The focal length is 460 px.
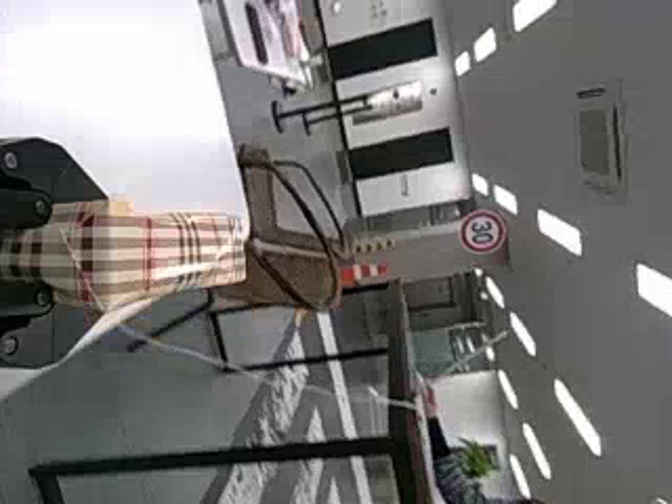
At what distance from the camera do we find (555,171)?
499.1 centimetres

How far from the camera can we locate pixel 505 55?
234.31 inches

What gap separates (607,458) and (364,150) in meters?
6.879

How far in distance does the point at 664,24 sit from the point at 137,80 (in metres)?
3.445

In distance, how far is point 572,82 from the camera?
13.750 feet

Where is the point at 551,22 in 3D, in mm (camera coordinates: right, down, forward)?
(2006, -2160, 4399)

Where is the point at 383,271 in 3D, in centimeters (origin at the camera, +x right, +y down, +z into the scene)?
(50.4, 21.8, 505.5)

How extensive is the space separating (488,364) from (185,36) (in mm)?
10737

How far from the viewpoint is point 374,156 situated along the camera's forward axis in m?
9.817

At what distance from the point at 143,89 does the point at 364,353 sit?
1861 millimetres

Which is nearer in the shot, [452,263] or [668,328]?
[668,328]

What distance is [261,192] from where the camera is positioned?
1.942m

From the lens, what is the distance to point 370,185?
32.724 feet

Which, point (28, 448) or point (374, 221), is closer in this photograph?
point (28, 448)

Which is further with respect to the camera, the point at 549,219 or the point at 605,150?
the point at 549,219

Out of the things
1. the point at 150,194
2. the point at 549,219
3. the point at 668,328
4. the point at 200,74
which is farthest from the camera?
the point at 549,219

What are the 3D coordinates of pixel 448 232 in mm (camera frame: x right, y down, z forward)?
(1890, -341, 7928)

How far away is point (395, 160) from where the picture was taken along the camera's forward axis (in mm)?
9779

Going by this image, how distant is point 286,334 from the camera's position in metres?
3.546

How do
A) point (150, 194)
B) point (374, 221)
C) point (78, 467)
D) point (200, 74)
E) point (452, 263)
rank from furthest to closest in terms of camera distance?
point (374, 221) → point (452, 263) → point (78, 467) → point (200, 74) → point (150, 194)

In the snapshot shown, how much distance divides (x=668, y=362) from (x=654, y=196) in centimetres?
124.7

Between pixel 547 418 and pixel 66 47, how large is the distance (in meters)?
7.851

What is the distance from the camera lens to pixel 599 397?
4.949 metres
